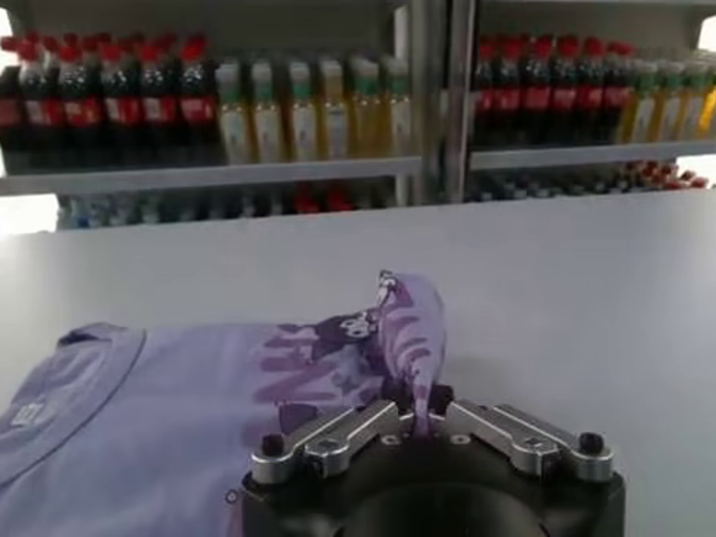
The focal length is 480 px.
Prompt: is pixel (78, 275) more distant from the lens than pixel (617, 393)
(A) No
(B) Yes
Response: B

Prompt: From pixel (0, 95), how far is pixel (499, 318)?
(A) 0.71 m
(B) 0.49 m
(C) 0.34 m
(D) 1.03 m
Response: D

Prompt: What's the distance from my viewpoint to pixel (0, 95)?
(A) 0.11 m
(B) 0.94 m
(C) 0.46 m
(D) 0.23 m
Response: B

Prompt: Which has the lower depth value, pixel (247, 107) or pixel (534, 241)?
(A) pixel (247, 107)
(B) pixel (534, 241)
Response: B

